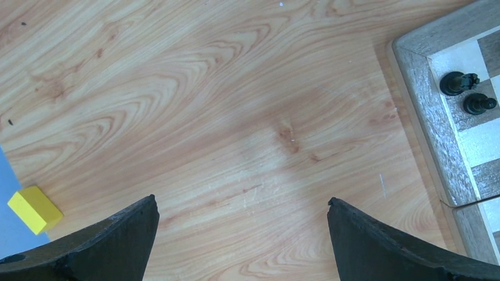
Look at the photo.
Next: overall length of the yellow block located at x=31, y=205.
(A) 5.5 cm
(B) 11.2 cm
(C) 23.0 cm
(A)
Which would the camera see as farther away: the yellow block located at x=31, y=205 or the board located at x=477, y=146?
(A) the board
(B) the yellow block
(B)
